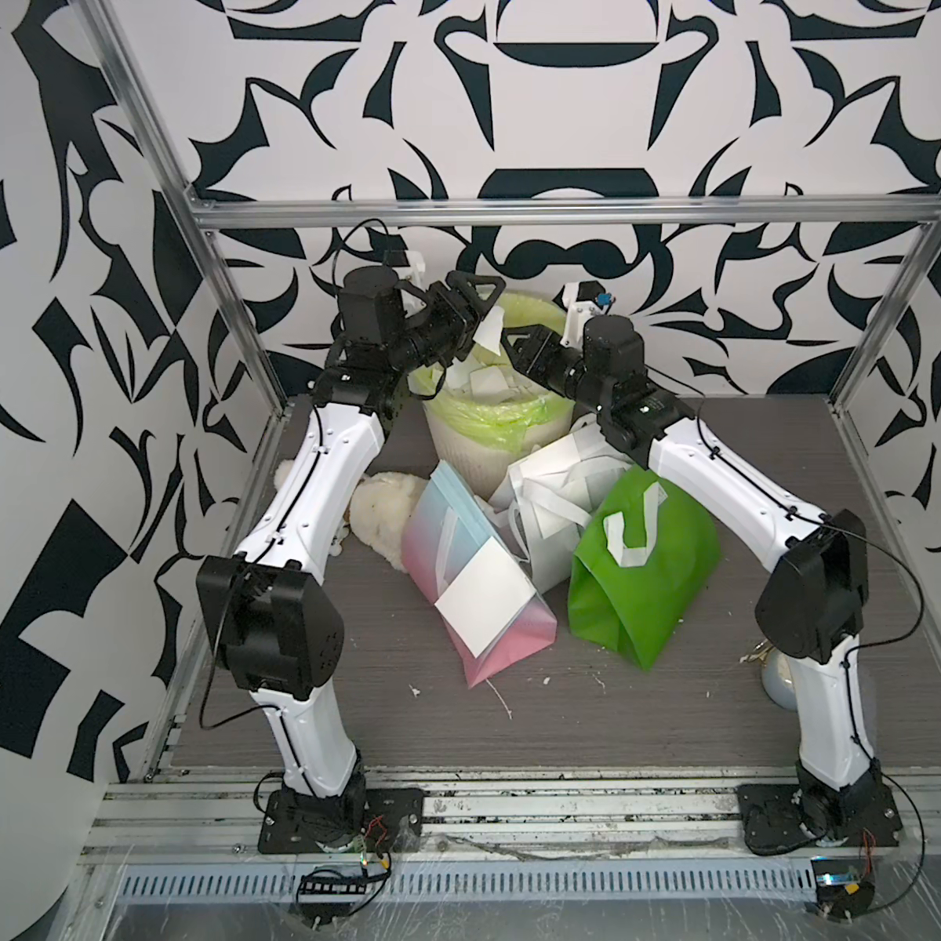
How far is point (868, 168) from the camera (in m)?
0.915
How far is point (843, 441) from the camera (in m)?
1.213
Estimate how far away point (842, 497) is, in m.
1.125
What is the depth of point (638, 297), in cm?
111.3
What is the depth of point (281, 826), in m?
0.744
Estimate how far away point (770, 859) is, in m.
0.722
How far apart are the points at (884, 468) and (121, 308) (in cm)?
132.4
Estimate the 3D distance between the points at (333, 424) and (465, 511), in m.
0.260
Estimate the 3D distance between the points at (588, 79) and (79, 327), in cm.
74.7
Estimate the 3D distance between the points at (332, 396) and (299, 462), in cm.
8.3
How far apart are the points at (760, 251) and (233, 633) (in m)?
0.991
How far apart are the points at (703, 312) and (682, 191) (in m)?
0.254
